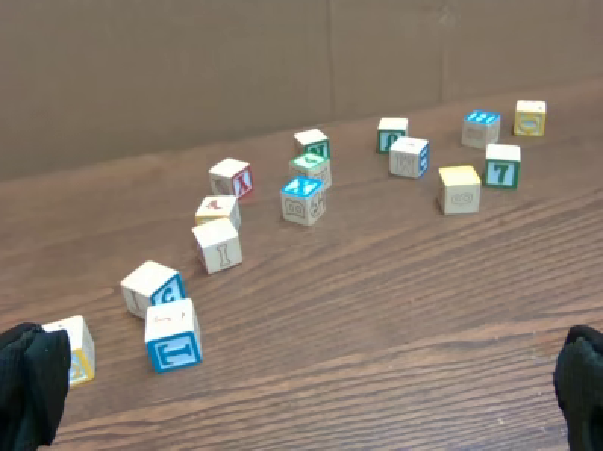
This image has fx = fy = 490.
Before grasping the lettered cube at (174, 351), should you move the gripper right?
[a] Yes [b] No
[b] No
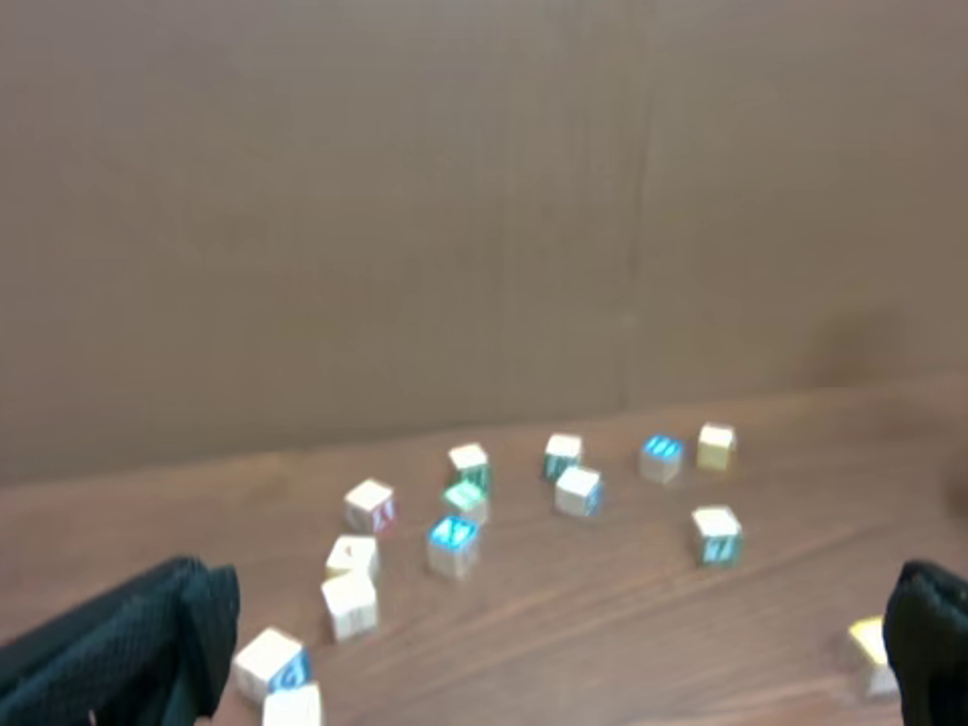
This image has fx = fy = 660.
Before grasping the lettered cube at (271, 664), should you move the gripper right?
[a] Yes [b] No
[b] No
